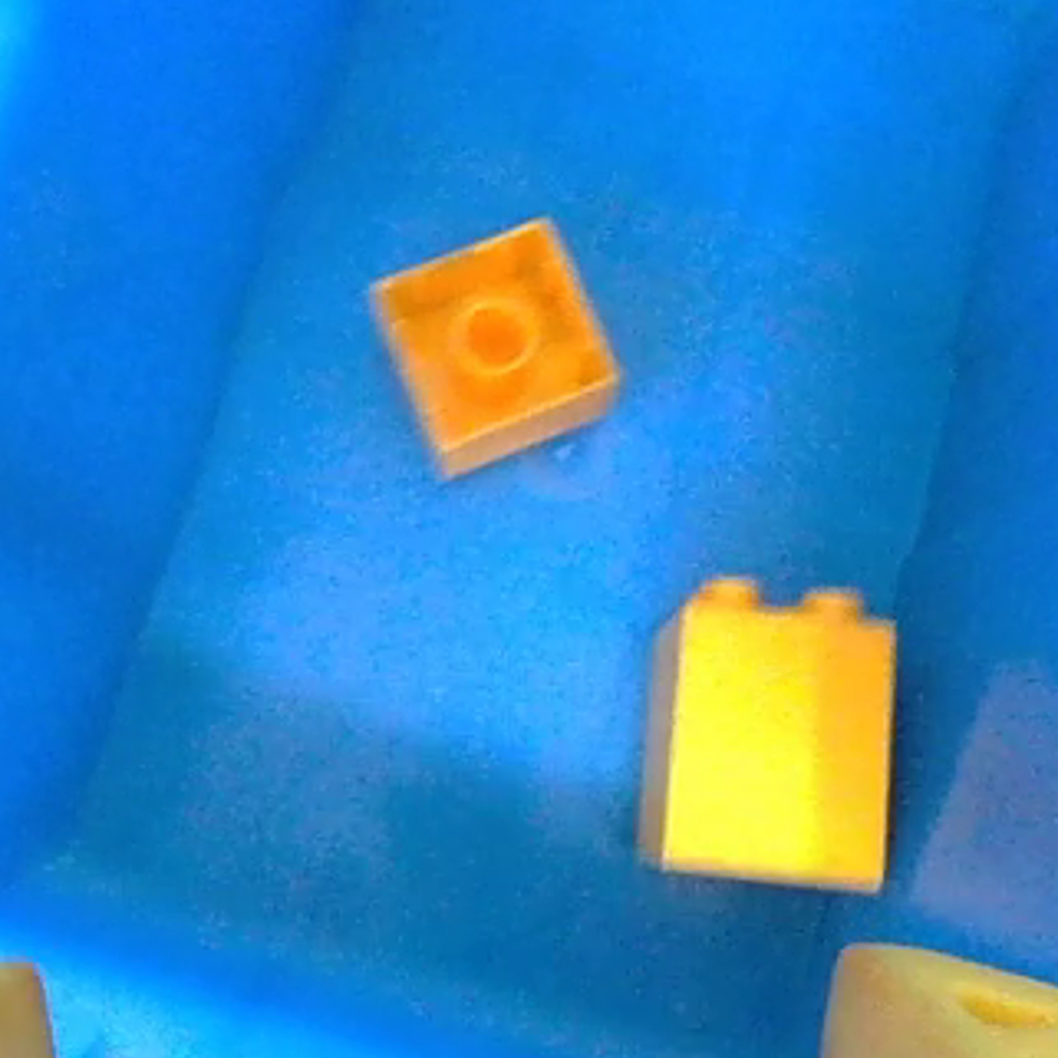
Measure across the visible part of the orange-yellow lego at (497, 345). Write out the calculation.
True size ≈ 3.5 cm
Opposite edges: (459, 252), (538, 444)
Size in the image = √((538 − 459)² + (444 − 252)²) = 208 px
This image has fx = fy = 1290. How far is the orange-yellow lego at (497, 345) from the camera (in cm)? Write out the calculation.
Distance from the camera = focal length × true size / size in the image = 1290 × 3.5 / 208 = 21.7 cm
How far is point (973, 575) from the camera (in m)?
0.192
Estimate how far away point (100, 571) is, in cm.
19.7
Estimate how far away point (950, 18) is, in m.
0.240
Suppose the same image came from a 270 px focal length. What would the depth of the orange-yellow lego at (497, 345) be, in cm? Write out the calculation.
Distance from the camera = focal length × true size / size in the image = 270 × 3.5 / 208 = 4.5 cm
